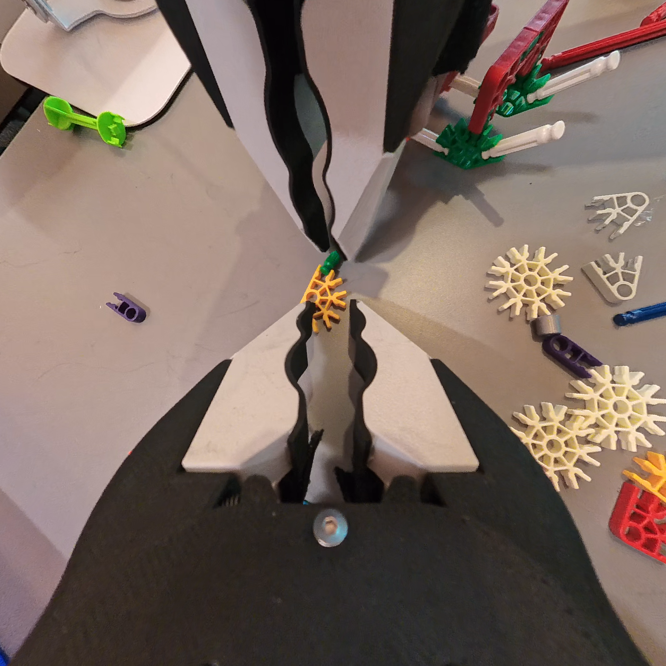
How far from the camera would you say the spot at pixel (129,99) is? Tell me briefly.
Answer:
The depth of the spot at pixel (129,99) is 19.5 centimetres.
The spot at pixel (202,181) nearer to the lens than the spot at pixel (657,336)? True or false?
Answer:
false
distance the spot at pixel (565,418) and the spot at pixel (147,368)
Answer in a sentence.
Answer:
A straight line from the spot at pixel (565,418) to the spot at pixel (147,368) would be 22.4 centimetres long.
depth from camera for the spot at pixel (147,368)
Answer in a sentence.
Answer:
The picture puts the spot at pixel (147,368) at a depth of 16.7 centimetres.
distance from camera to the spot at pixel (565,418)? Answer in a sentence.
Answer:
In camera coordinates, the spot at pixel (565,418) has a depth of 13.2 centimetres.
